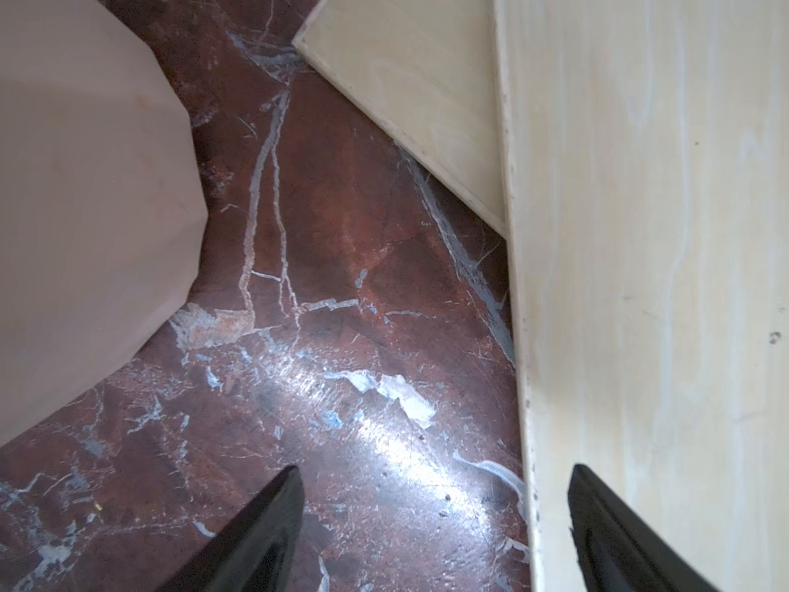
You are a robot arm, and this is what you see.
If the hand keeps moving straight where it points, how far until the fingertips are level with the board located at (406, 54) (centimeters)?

9.9 centimeters

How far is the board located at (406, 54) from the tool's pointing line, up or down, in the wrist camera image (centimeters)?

up by 10.9 centimeters

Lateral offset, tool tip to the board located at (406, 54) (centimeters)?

left by 1.2 centimeters

